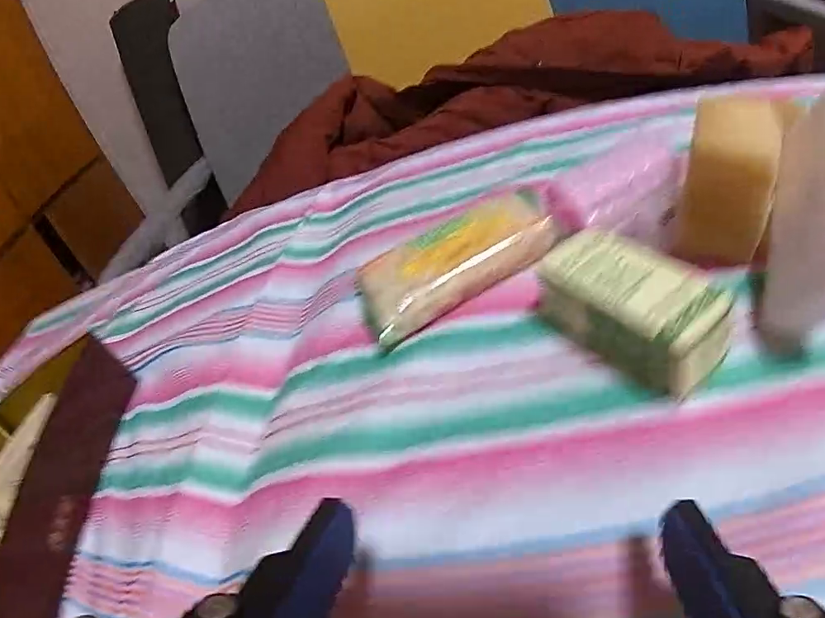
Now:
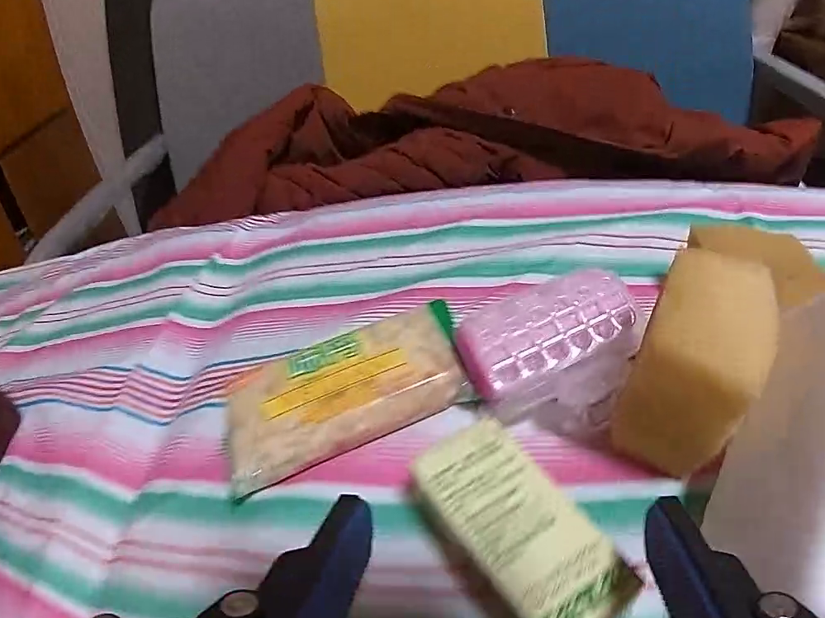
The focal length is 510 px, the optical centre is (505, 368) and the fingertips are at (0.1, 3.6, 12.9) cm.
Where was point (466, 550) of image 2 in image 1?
[595, 304]
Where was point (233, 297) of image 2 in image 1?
[337, 234]
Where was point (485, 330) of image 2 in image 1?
[569, 183]
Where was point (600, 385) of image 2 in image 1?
[666, 203]
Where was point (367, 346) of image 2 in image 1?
[475, 218]
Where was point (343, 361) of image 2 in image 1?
[459, 230]
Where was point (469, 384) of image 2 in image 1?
[565, 224]
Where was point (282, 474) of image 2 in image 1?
[421, 323]
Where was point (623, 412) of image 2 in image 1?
[686, 213]
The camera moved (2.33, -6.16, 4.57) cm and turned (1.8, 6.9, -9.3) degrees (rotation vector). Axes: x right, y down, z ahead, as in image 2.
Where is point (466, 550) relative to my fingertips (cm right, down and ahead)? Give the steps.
In image 1: (595, 304)
Lens distortion: small
Without the rotation = (595, 304) rotated by (-1.8, -6.9, 9.3) degrees = (540, 331)
Disparity in y = 331 − 550 = -219 px
Pixels from centre = 331 − 368 = -37 px
Depth = (focal length × move down − pixels from centre × move ahead) / disparity = (510 × (-6.16) − (-37) × 4.57) / (-219) = (-3141.6 − (-169.09)) / (-219) = -2972.51 / (-219) = 13.6 cm
Right of the camera ≈ -1.1 cm
Down from the camera ≈ 5.1 cm
From the fingertips = (right, down, depth) − fingertips = (-1.1, 5.1, 13.6) − (0.1, 3.6, 12.9) = (-1.2, 1.5, 0.7) cm
Between the fingers? maybe
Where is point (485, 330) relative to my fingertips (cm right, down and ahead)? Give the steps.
In image 1: (569, 183)
Lens distortion: too large to triangulate
Depth ≈ 18.5 cm
Right of the camera = (x − centre x) × depth / focal length = (485 − 505) × 18.5 / 510 = -0.7 cm
Down from the camera = (y − centre y) × depth / focal length = (330 − 368) × 18.5 / 510 = -1.4 cm
From the fingertips = (right, down, depth) − fingertips = (-0.7, -1.4, 18.5) − (0.1, 3.6, 12.9) = (-0.8, -5.0, 5.6) cm
Between the fingers? no
